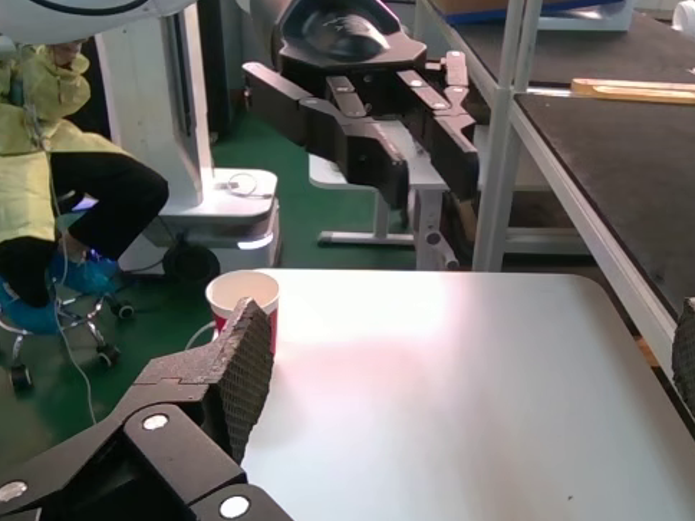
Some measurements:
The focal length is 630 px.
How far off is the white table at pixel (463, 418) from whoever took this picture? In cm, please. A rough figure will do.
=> 73 centimeters
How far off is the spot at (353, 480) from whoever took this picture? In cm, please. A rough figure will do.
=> 65 centimeters
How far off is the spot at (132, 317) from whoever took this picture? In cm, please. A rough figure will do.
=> 227 centimeters
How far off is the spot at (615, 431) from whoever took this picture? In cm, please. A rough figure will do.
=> 70 centimeters
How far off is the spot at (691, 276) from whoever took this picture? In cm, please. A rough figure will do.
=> 57 centimeters
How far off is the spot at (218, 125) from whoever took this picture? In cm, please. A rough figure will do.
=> 369 centimeters
